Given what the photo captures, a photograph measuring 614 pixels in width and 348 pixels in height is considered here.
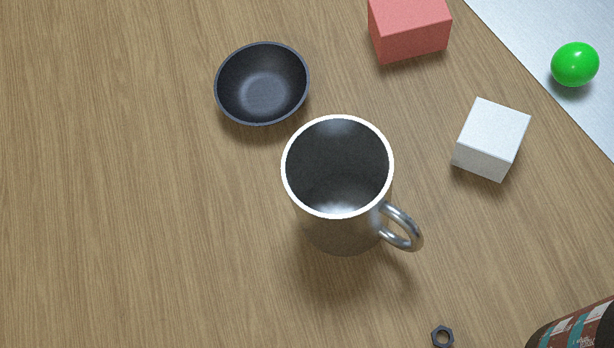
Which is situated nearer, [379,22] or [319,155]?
[319,155]

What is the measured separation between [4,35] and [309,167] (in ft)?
1.297

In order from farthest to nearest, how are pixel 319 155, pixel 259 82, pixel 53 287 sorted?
pixel 259 82 → pixel 53 287 → pixel 319 155

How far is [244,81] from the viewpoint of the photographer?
0.544 m

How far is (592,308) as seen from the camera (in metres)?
0.319

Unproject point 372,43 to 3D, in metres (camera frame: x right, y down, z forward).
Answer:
(0.065, -0.130, 0.550)

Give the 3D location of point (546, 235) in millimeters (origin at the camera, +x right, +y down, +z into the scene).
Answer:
(200, 51, 460)

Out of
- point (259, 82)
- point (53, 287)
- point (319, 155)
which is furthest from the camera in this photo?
point (259, 82)

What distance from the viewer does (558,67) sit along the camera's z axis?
484 millimetres

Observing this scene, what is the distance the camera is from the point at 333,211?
0.485 meters

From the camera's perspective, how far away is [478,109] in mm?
459

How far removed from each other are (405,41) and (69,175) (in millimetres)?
345

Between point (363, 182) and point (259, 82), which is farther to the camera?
point (259, 82)

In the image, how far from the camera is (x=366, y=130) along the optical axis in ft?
1.325

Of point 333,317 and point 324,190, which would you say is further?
point 324,190

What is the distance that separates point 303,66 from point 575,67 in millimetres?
240

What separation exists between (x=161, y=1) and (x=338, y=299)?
374mm

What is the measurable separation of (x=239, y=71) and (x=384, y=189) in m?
0.232

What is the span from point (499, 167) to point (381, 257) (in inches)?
4.84

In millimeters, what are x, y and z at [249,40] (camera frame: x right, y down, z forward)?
(-59, -138, 569)

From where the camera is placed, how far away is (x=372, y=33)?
0.538 m

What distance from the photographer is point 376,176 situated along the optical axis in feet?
1.537

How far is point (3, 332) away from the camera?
1.578 feet
